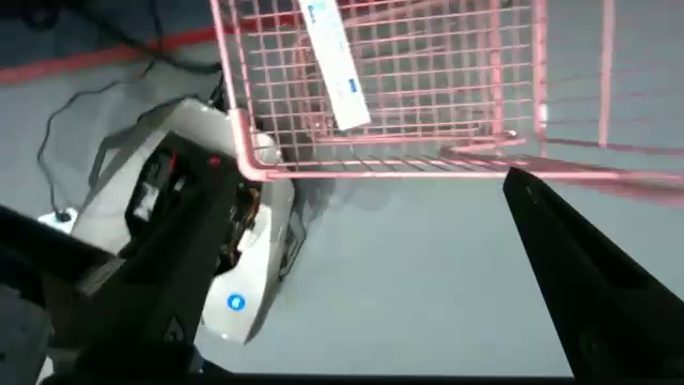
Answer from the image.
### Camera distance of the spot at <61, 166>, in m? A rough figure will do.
1.12 m

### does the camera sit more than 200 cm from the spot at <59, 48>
nope

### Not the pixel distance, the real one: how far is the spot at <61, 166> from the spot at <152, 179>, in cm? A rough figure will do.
49 cm

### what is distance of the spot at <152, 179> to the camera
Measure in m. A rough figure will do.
0.89 m

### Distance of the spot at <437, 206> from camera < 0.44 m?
nope

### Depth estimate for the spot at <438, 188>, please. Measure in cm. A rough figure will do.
97 cm

